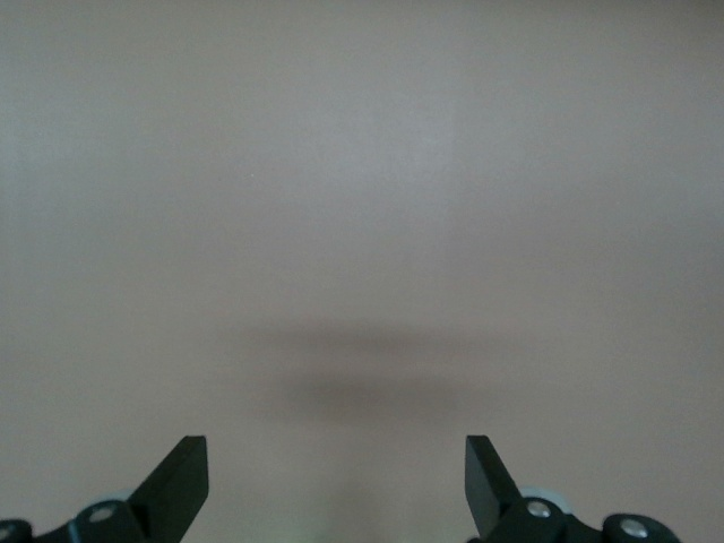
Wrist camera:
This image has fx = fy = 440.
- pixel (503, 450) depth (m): 0.62
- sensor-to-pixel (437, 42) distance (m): 0.56
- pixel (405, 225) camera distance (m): 0.59
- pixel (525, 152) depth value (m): 0.57
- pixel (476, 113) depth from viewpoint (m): 0.57
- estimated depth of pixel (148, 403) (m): 0.65
